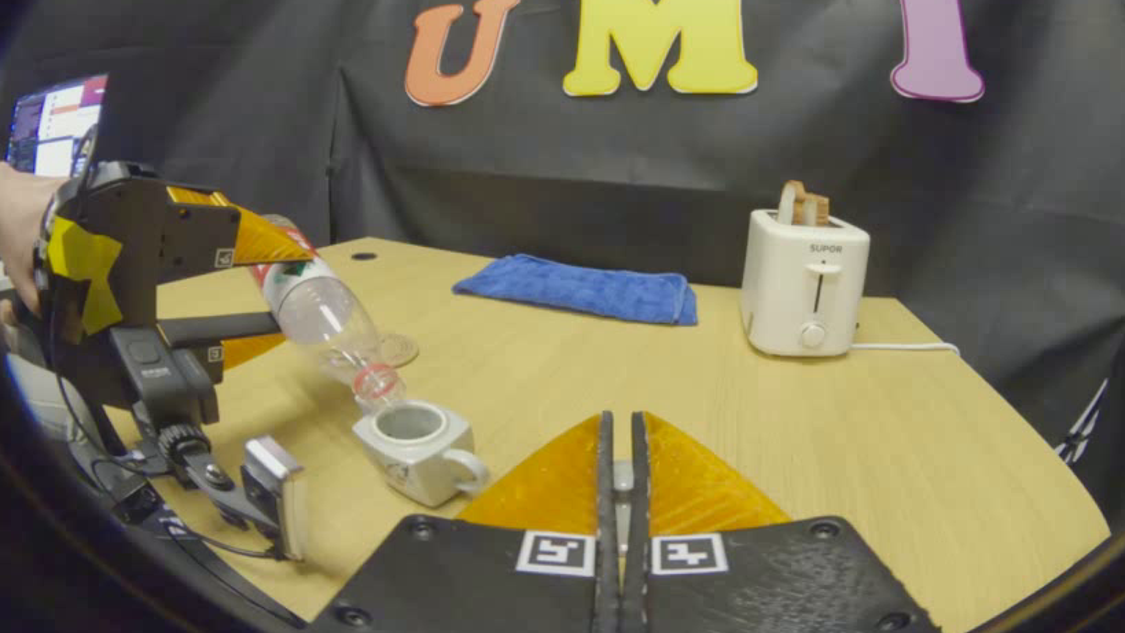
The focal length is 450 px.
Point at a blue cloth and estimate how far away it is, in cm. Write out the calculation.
Location: (635, 297)
Edge pixels: (474, 274), (695, 302)
Apparent size = √((695 - 474)² + (302 - 274)²) = 223 px
Actual size ≈ 35.8 cm
Distance = focal length · actual size / apparent size = 450 · 35.8 / 223 = 72.2 cm
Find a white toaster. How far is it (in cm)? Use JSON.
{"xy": [807, 258], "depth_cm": 44.8}
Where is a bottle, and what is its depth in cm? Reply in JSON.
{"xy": [305, 300], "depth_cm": 23.9}
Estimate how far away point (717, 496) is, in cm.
9.2
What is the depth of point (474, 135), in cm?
92.6
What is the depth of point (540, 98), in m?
0.846
